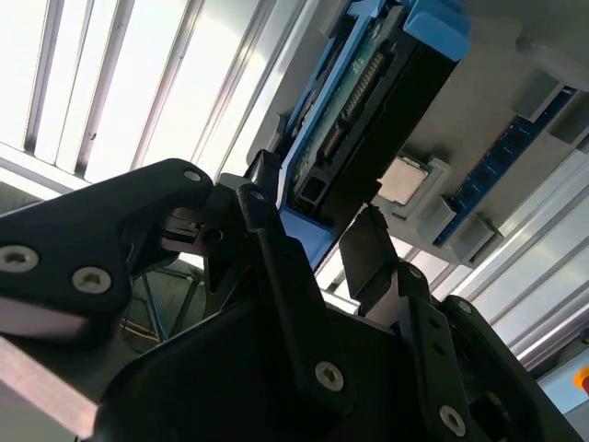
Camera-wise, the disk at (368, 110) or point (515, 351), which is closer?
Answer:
the disk at (368, 110)
